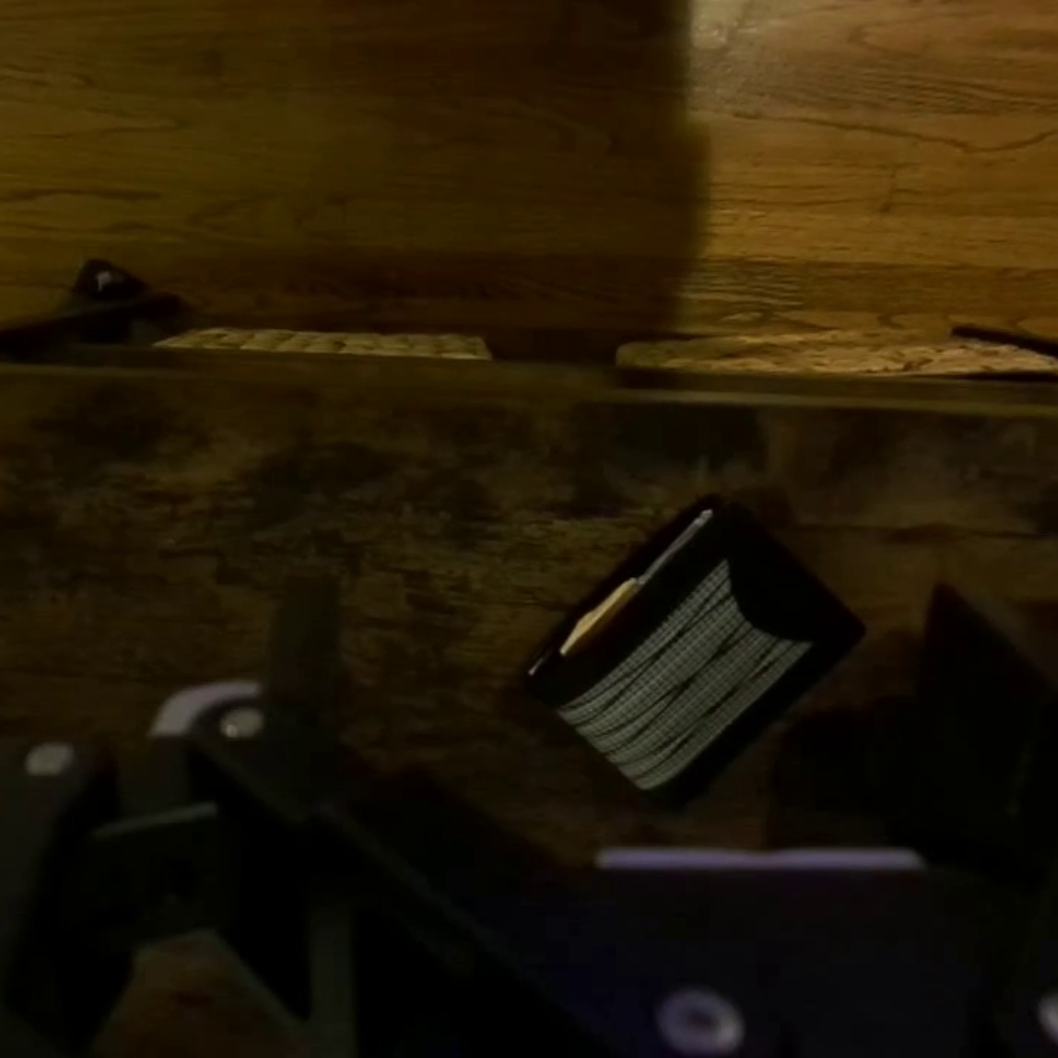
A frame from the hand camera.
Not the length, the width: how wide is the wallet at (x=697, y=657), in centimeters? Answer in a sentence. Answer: The wallet at (x=697, y=657) is roughly 11.4 centimeters across.
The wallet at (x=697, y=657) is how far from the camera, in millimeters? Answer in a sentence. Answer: The range from the camera to the wallet at (x=697, y=657) is 434 millimeters.
